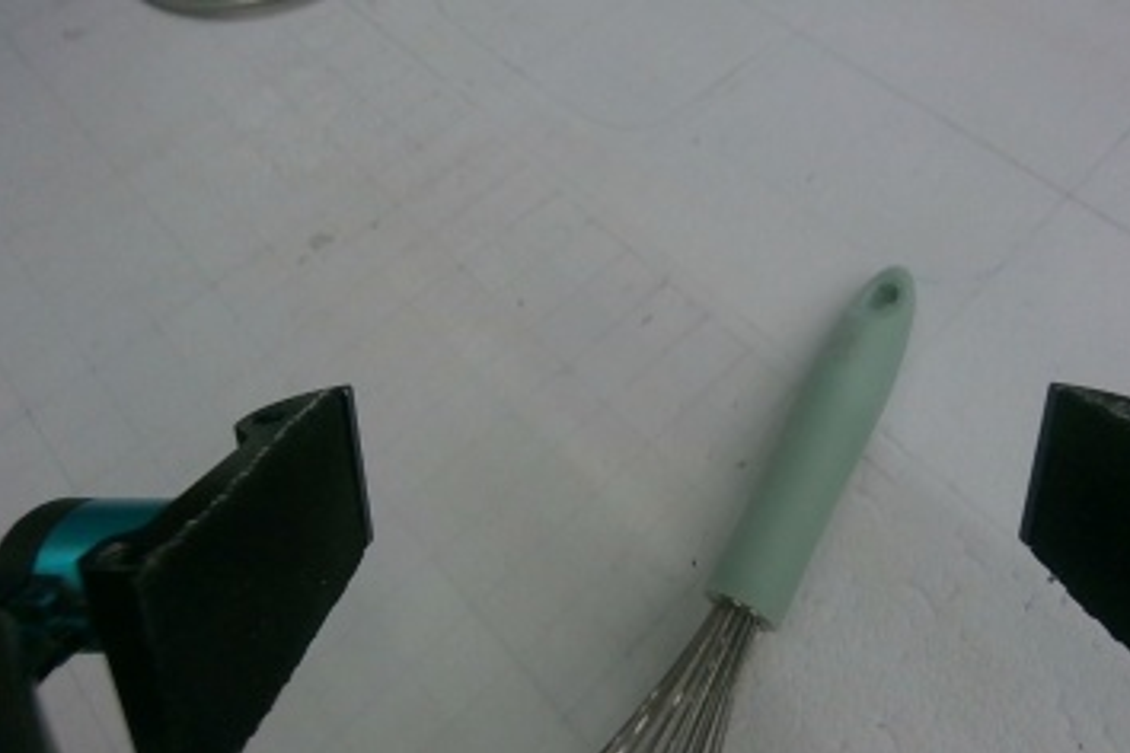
the whisk at pixel (671, 732)–the handle at pixel (841, 397) distance (cm): 10.3
grip width for the handle at pixel (841, 397) (cm): 2.2
lens-to-whisk distance (cm): 18.1
